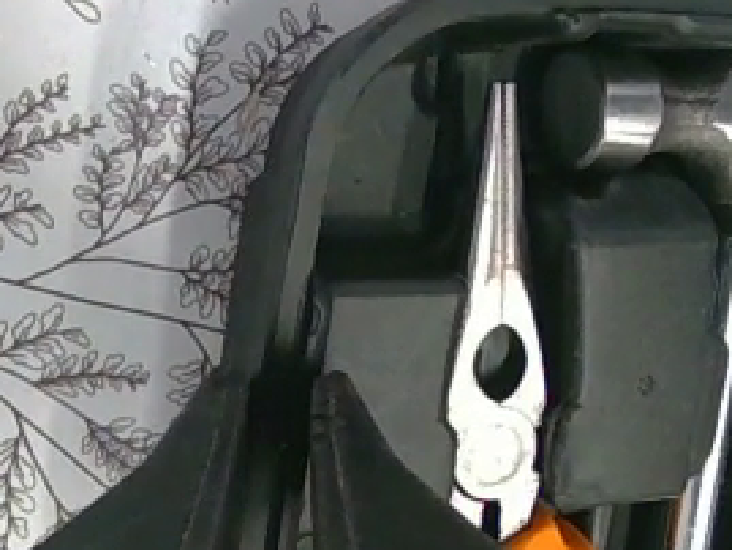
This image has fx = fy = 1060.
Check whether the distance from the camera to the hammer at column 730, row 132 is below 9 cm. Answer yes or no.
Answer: No
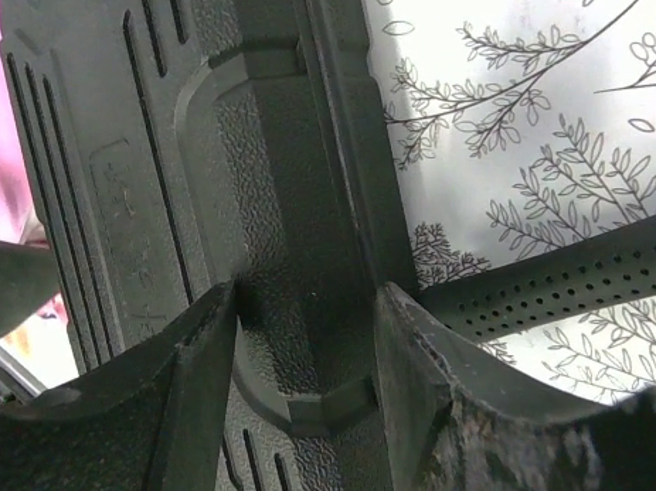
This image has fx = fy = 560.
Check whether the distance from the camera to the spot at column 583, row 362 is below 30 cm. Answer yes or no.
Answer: Yes
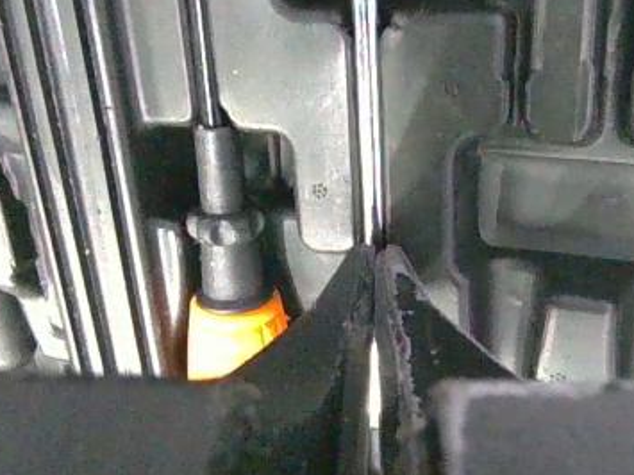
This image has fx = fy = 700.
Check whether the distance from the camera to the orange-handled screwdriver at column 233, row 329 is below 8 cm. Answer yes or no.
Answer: No
